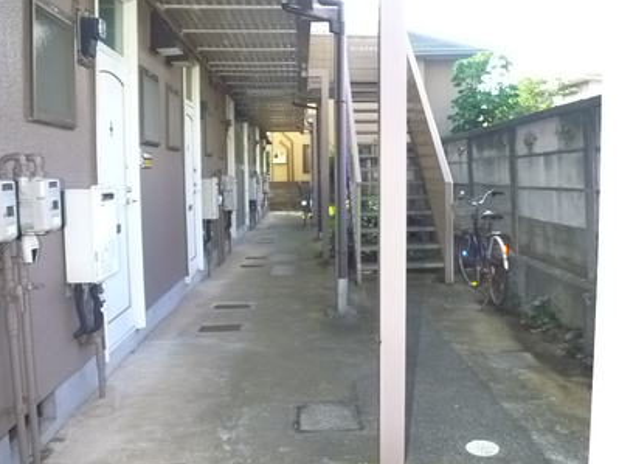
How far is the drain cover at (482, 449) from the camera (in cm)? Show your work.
Opposite edges: (465, 448), (499, 448)
Actual size ≈ 15.7 cm
Apparent size = 499 - 465 = 34 px
Focal length ≈ 750 px
Distance from the camera = focal length * actual size / apparent size = 750 * 15.7 / 34 = 346.3 cm
